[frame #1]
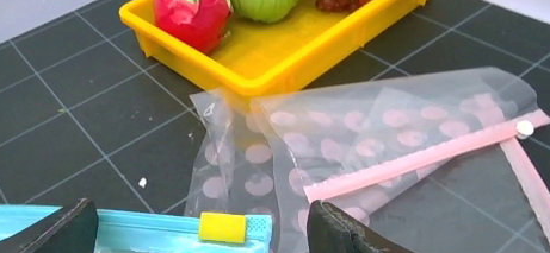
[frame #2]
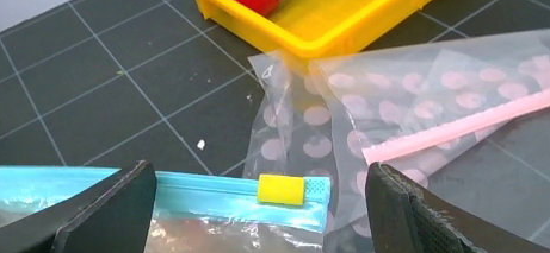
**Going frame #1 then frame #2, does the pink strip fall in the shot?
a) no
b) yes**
a

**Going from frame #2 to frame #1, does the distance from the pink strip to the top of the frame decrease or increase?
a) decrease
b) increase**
b

